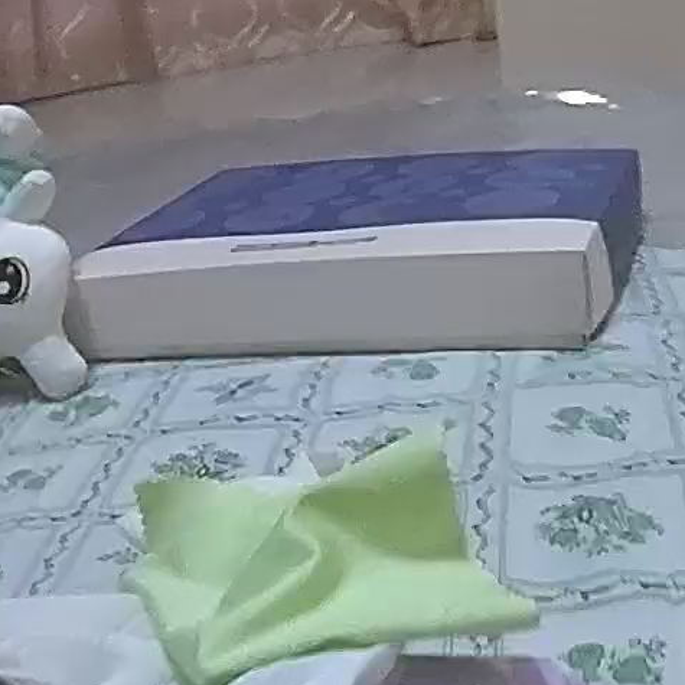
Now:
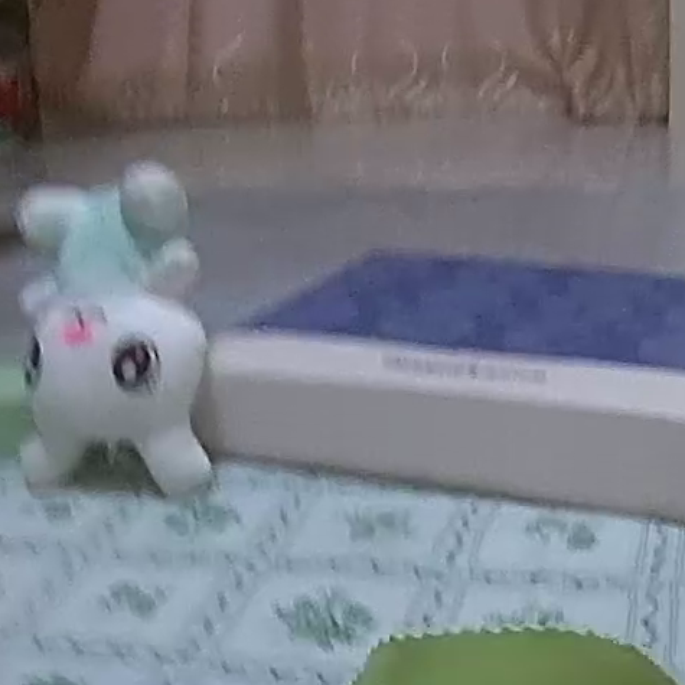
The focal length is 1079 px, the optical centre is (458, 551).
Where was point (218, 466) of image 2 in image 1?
[93, 367]
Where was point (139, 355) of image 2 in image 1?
[10, 272]
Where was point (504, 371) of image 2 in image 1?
[339, 240]
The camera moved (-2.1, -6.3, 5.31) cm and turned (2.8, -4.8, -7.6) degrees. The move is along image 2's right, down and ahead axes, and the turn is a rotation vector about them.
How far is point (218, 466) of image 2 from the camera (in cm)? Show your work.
Same point in image 1: (93, 367)
Lens distortion: too large to triangulate
Estimated depth ≈ 64.2 cm
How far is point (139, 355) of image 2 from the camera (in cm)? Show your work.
Same point in image 1: (10, 272)
Lens distortion: too large to triangulate
Estimated depth ≈ 58.0 cm
